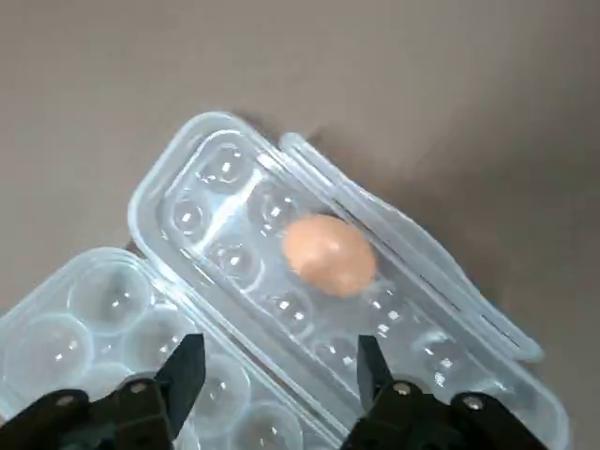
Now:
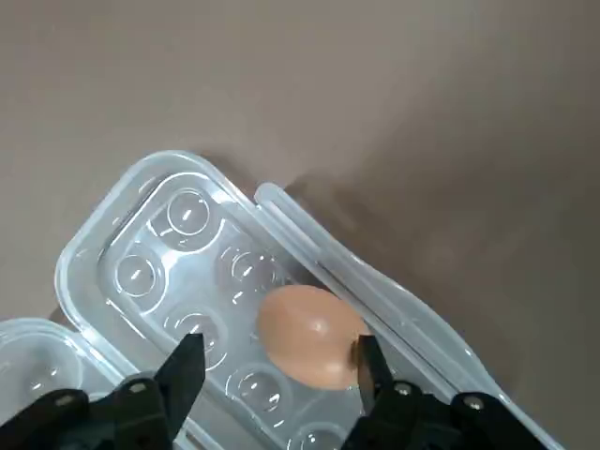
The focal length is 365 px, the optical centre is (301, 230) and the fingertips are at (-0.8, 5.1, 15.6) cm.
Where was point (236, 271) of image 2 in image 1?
[267, 210]
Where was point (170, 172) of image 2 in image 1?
[212, 130]
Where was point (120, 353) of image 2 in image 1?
[181, 279]
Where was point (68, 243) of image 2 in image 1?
[135, 190]
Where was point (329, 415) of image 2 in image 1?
[344, 326]
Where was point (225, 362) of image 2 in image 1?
[259, 285]
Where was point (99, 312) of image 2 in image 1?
[162, 246]
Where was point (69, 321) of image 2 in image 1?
[139, 253]
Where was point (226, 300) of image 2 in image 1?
[259, 234]
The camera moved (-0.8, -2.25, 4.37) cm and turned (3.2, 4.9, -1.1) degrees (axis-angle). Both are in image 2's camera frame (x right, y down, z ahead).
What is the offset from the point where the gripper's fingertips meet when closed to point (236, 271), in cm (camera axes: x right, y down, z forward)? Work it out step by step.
Same point in image 1: (267, 210)
Lens distortion: small
Corrected for the turn = (267, 210) rotated by (-3.2, -4.9, 1.1) degrees = (235, 229)
Disparity in y = 229 - 271 = -42 px
Pixels from centre = 229 - 230 = -1 px
Depth = (focal length * move down - pixels from centre * move ahead) / disparity = (365 * (-2.25) - (-1) * 4.37) / (-42) = (-821.25 - (-4.37)) / (-42) = -816.88 / (-42) = 19.4 cm
Right of the camera = (x - centre x) * depth / focal length = (236 - 301) * 19.4 / 365 = -3.5 cm
Down from the camera = (y - centre y) * depth / focal length = (271 - 230) * 19.4 / 365 = 2.2 cm
From the fingertips = (right, down, depth) - fingertips = (-3.5, 2.2, 19.4) - (-0.8, 5.1, 15.6) = (-2.7, -2.9, 3.8) cm
Between the fingers? no
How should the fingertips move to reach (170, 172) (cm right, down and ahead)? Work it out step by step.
Same point in image 1: (212, 130)
Lens distortion: small
Corrected for the turn = (212, 130) rotated by (-3.2, -4.9, 1.1) degrees = (181, 147)
Disparity in y = 147 - 172 = -25 px
Pixels from centre = 147 - 230 = -83 px
Depth = (focal length * move down - pixels from centre * move ahead) / disparity = (365 * (-2.25) - (-83) * 4.37) / (-25) = (-821.25 - (-362.71)) / (-25) = -458.54 / (-25) = 18.3 cm
Right of the camera = (x - centre x) * depth / focal length = (170 - 301) * 18.3 / 365 = -6.6 cm
Down from the camera = (y - centre y) * depth / focal length = (172 - 230) * 18.3 / 365 = -2.9 cm
From the fingertips = (right, down, depth) - fingertips = (-6.6, -2.9, 18.3) - (-0.8, 5.1, 15.6) = (-5.8, -8.0, 2.7) cm
Between the fingers? no
